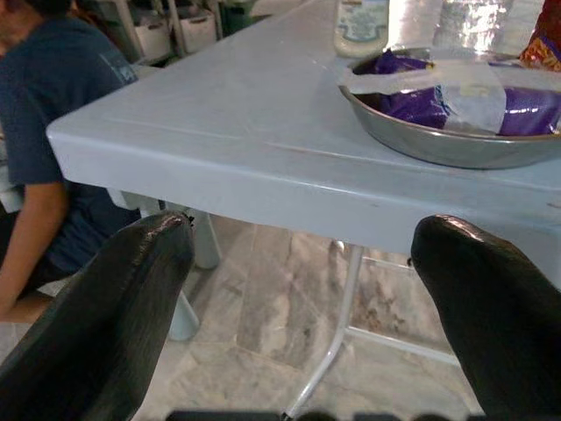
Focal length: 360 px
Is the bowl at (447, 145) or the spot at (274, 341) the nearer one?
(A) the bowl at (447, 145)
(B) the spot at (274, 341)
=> (A)
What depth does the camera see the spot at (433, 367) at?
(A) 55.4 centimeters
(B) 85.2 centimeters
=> (B)
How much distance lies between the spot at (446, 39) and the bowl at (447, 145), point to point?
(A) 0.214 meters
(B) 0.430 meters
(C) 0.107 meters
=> (A)
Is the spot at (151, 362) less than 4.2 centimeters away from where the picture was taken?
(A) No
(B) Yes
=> (A)
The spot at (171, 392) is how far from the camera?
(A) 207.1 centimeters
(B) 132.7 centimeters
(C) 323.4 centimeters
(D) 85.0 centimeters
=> (D)
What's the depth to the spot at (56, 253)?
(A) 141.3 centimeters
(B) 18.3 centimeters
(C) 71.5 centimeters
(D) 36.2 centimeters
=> (C)
